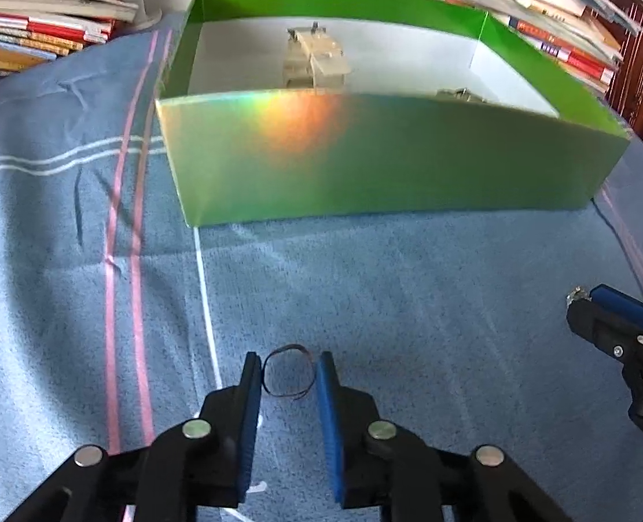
the point at <412, 384> depth from viewpoint: 13.8 cm.
estimated depth of the point at <542, 308>: 16.6 cm.
the point at <120, 395> z-depth: 11.8 cm.
